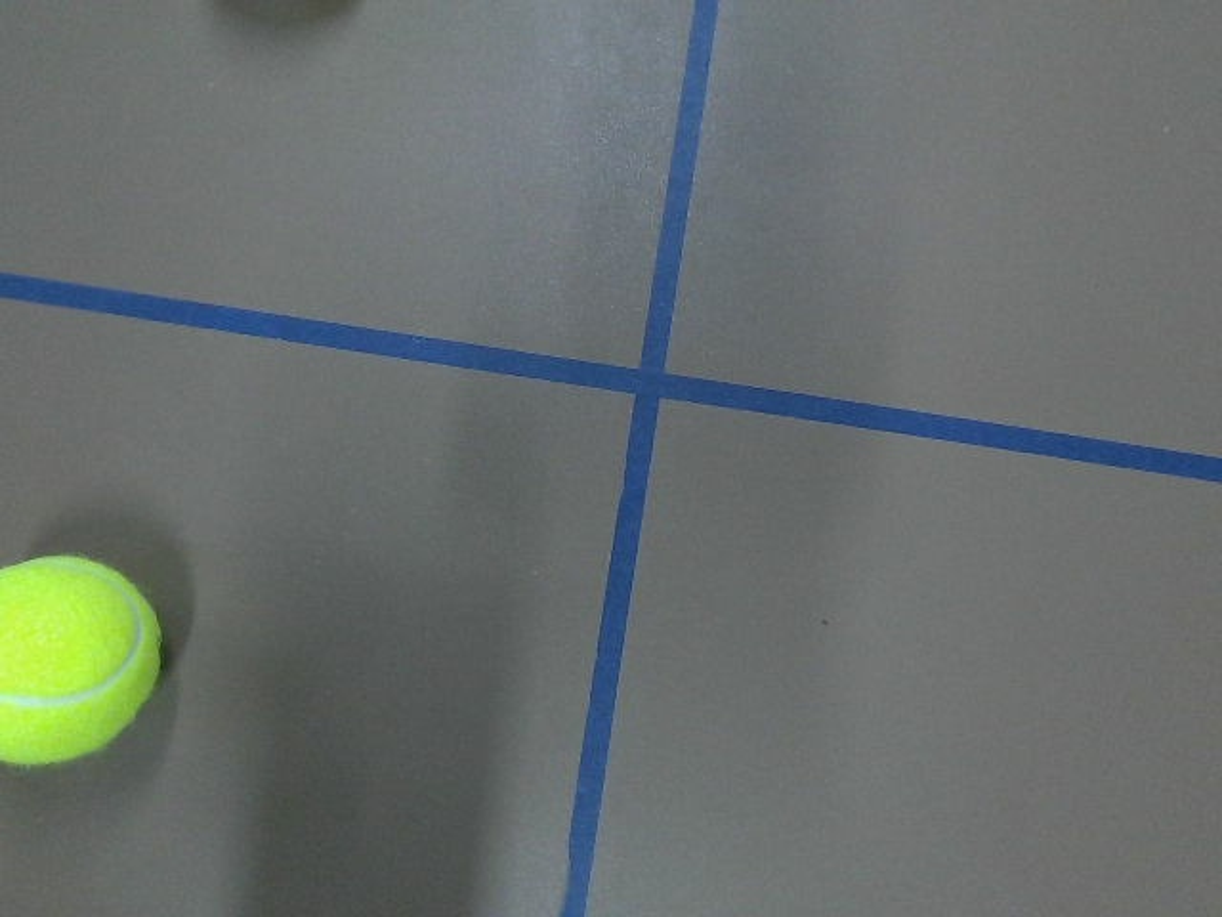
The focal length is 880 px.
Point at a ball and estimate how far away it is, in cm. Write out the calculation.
Location: (79, 629)
Edges: (80, 558), (80, 755)
Size in the image = 755 − 558 = 197 px
True size ≈ 6.5 cm
Distance from the camera = focal length × true size / size in the image = 880 × 6.5 / 197 = 29.0 cm
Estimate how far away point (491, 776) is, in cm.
33.7
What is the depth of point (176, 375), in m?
0.351
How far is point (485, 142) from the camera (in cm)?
36.6
